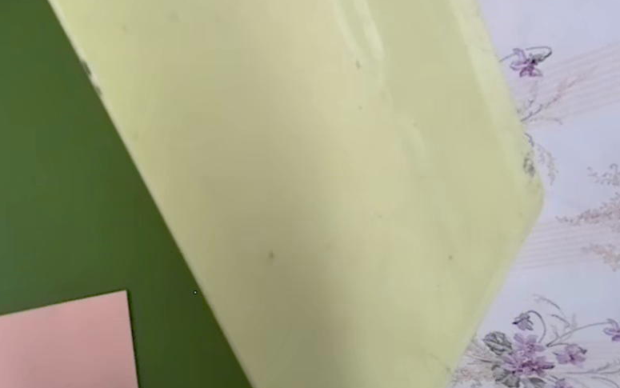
depth to point column 90, row 25:
10.9 cm
point column 546, row 159 → point column 90, row 25 length:
41.9 cm
relative depth point column 538, row 361 wrt point column 254, row 186:
40.7 cm
nearest to cam (point column 546, row 159|point column 106, row 237):
Point column 106, row 237
point column 255, row 100 distance from point column 535, row 46:
34.2 cm
point column 255, row 100/point column 535, row 46 closer to camera:
Point column 255, row 100
